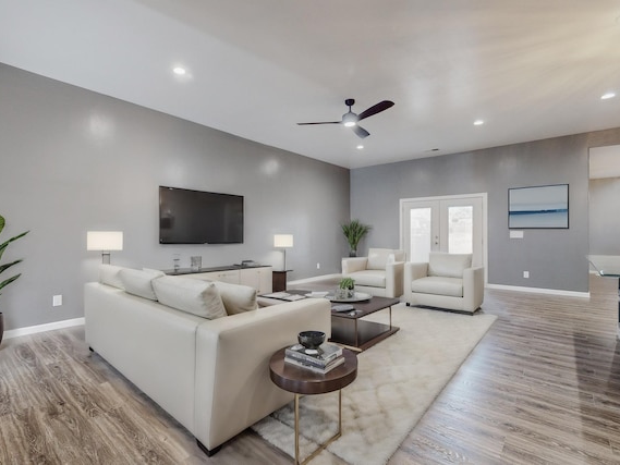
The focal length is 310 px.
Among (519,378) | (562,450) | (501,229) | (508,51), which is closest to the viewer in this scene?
(562,450)

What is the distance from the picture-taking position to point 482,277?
174 inches

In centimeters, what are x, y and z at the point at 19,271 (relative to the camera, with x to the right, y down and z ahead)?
(-317, 43, 359)

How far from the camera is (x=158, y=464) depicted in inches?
61.4

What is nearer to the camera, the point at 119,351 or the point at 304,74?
the point at 119,351

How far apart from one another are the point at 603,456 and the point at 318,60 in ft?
11.7

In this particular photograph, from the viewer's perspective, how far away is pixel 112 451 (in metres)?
1.68

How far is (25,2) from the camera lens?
250cm

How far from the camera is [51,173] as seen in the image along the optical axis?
379 cm

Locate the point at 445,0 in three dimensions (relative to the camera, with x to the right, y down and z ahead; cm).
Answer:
(100, -172, 227)

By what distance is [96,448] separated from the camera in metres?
1.71

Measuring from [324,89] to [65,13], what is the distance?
2419 mm

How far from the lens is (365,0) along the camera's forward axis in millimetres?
2310

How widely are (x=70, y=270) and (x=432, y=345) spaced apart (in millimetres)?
4227

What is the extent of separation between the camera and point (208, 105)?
14.3 ft

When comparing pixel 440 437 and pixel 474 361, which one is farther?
pixel 474 361

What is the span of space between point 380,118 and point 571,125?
3.19m

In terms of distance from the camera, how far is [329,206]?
7809 mm

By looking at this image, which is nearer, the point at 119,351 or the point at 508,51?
the point at 119,351

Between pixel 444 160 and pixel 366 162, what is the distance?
181cm

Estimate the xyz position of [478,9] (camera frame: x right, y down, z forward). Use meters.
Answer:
(1.31, -1.72, 2.35)

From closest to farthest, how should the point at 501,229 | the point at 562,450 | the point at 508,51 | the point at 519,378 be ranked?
the point at 562,450 → the point at 519,378 → the point at 508,51 → the point at 501,229

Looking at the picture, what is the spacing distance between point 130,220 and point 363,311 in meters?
3.41
